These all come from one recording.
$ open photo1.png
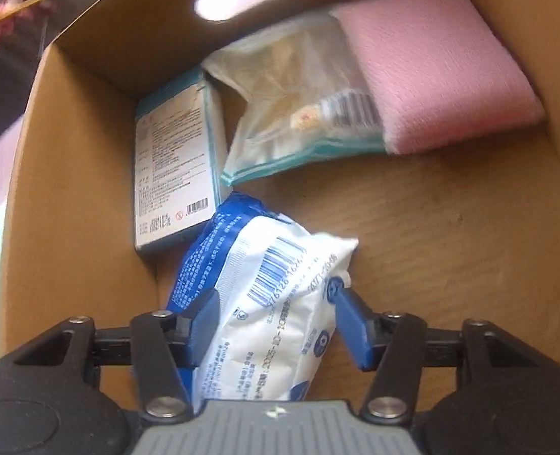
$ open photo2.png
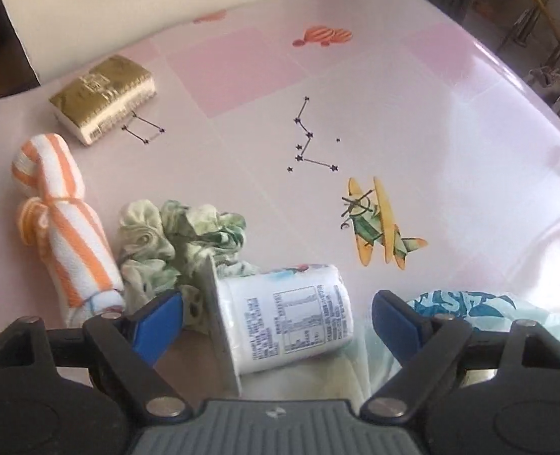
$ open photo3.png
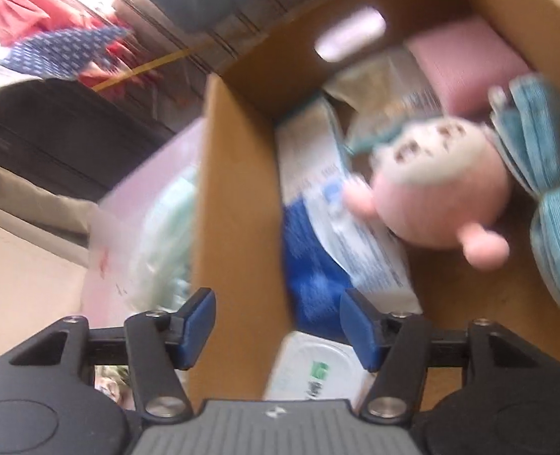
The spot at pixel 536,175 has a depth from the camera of 194 millimetres.
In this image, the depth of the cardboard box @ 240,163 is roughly 331 millimetres.
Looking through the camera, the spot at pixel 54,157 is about 776 millimetres away.
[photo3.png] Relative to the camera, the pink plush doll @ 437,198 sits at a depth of 214 millimetres.
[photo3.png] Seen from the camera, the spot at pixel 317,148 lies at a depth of 362 millimetres.
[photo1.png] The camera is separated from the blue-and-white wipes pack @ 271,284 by 136 millimetres.
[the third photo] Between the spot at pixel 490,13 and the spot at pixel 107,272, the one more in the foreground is the spot at pixel 490,13.
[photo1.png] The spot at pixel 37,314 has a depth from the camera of 151 millimetres.
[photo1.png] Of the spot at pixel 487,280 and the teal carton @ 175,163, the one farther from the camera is the teal carton @ 175,163.
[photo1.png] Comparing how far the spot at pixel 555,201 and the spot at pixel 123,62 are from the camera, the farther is the spot at pixel 123,62.
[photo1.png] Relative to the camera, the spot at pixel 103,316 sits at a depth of 188 millimetres.
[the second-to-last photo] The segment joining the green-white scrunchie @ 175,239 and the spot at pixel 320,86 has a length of 187 millimetres.
